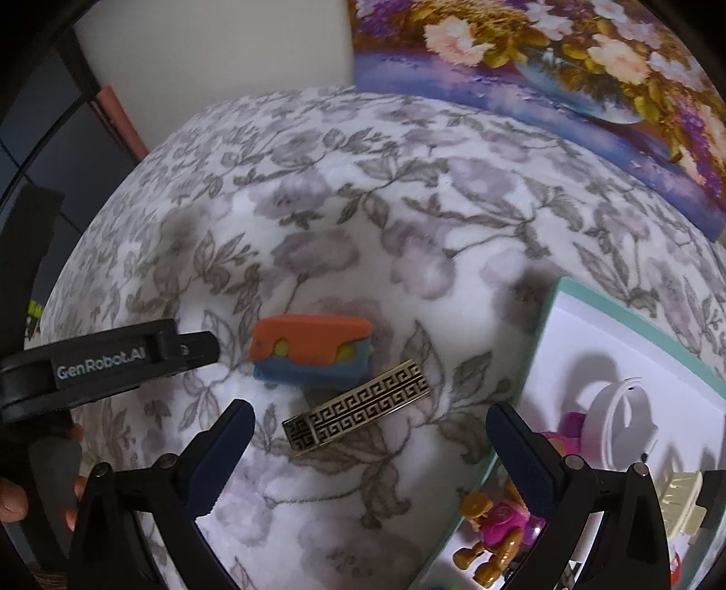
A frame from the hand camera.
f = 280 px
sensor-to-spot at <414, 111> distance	27.2 centimetres.
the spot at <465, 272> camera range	17.4 centimetres.
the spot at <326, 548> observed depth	11.9 centimetres.
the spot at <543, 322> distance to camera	12.7 centimetres.
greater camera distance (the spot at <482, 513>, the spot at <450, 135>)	The spot at <450, 135>.
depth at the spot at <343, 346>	14.7 centimetres.
